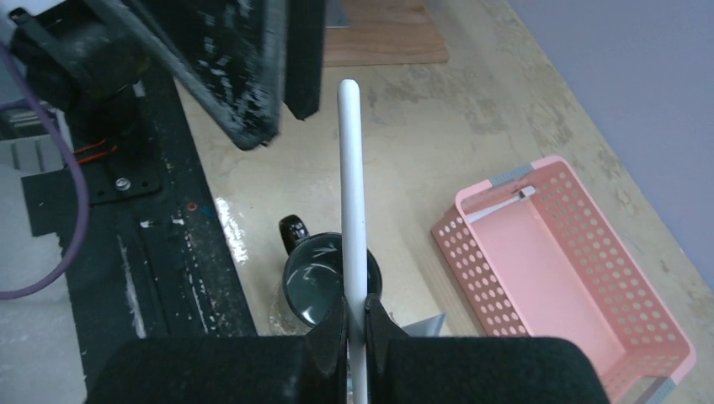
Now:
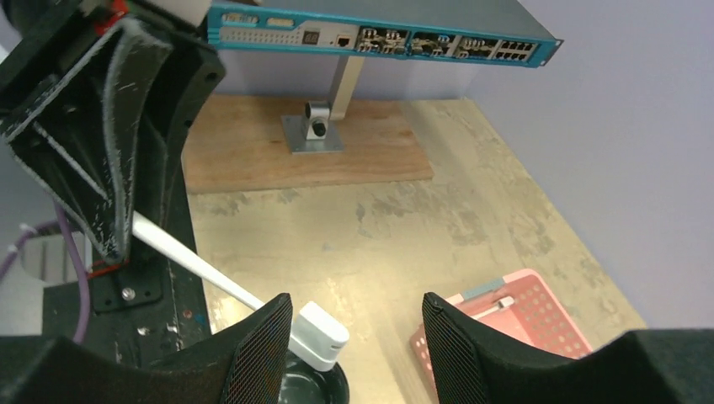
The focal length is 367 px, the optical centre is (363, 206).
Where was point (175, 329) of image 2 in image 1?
[181, 222]
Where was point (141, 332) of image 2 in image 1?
[143, 224]
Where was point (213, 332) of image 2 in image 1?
[223, 224]
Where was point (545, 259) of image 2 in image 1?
[563, 150]
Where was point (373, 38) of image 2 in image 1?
out of view
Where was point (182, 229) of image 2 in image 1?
[172, 114]
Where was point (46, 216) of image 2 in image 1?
[4, 96]
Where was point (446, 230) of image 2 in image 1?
[464, 118]
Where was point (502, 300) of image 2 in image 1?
[523, 190]
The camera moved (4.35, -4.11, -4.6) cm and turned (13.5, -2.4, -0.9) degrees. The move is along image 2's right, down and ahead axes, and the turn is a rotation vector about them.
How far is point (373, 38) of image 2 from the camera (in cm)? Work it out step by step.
In image 1: out of view, so can't triangulate
Estimated depth ≈ 38.7 cm
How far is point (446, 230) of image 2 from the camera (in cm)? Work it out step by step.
In image 1: (464, 118)
Lens distortion: small
Without the rotation = (464, 118) rotated by (-13.5, 2.4, 0.9) degrees = (478, 207)
Shift in x = 478 - 446 = 32 px
Pixels from centre = 478 - 363 = 115 px
Depth = (focal length × move right - pixels from centre × move ahead) / shift = (367 × 4.35 - 115 × (-4.6)) / 32 = (1596.45 - (-529)) / 32 = 2125.45 / 32 = 66.4 cm
